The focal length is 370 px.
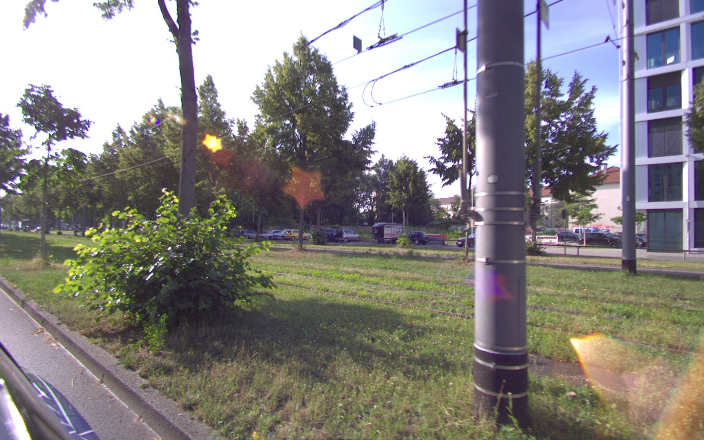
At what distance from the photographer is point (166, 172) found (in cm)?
3242

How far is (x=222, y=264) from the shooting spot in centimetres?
590

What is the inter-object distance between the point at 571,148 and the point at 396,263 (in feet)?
45.9

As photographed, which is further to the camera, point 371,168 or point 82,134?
point 371,168

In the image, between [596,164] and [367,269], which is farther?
[596,164]

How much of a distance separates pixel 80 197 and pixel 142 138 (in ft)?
98.0

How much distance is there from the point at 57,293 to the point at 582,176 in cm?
2457

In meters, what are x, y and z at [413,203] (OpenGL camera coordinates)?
(5.17, 1.14, -28.15)

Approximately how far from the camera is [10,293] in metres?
7.72

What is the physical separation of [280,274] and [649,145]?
31880mm

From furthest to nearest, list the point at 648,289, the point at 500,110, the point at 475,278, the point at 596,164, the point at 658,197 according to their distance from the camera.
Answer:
the point at 658,197 → the point at 596,164 → the point at 475,278 → the point at 648,289 → the point at 500,110

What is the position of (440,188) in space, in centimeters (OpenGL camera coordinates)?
(362, 113, -1404)

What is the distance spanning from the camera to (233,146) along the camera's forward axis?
27004 millimetres

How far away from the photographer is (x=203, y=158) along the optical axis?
24468 mm

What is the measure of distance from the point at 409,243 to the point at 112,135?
33913 mm

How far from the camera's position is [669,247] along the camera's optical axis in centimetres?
2783

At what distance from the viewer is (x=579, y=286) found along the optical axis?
363 inches

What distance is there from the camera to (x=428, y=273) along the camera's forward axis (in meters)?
11.5

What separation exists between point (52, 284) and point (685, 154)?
123 feet

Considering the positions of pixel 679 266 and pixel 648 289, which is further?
pixel 679 266

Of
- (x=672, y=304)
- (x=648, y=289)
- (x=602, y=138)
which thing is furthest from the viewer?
(x=602, y=138)

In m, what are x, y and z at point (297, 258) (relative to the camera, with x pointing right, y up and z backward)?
(-2.41, -1.90, -17.89)

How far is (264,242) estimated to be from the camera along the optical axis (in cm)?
603
